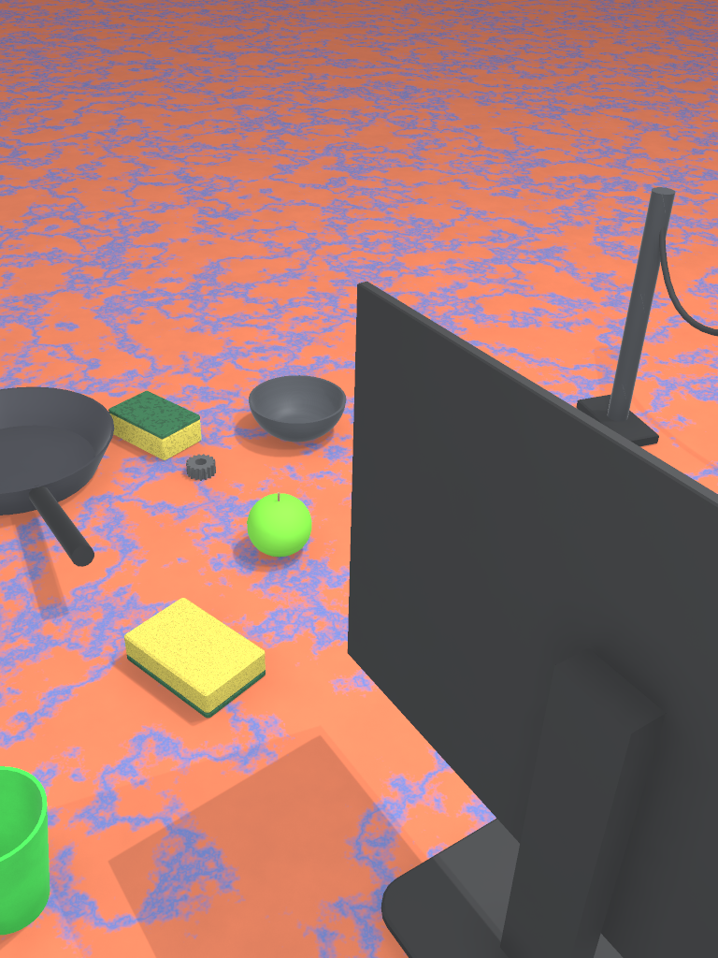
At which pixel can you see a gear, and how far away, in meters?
(201, 467), 1.140 meters

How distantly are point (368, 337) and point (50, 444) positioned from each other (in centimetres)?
69.0

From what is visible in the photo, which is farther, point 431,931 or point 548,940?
point 431,931

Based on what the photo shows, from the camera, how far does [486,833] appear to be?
2.433 ft

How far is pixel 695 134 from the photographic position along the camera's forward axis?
2.535m

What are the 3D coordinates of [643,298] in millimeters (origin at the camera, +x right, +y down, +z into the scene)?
(342, -217, 1160)

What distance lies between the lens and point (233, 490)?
3.706 feet

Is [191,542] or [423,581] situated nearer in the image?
[423,581]

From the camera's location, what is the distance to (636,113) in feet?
8.873

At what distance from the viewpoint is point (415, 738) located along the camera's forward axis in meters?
0.829

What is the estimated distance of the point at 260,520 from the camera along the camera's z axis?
99.5cm

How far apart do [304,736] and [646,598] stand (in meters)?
0.429

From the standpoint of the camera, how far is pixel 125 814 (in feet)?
2.489

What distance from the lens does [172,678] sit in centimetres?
85.2

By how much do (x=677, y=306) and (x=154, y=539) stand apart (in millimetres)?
647

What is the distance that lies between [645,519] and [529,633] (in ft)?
0.446

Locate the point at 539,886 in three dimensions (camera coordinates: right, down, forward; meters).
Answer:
(0.112, 0.252, 0.596)

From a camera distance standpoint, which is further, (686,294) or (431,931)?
(686,294)
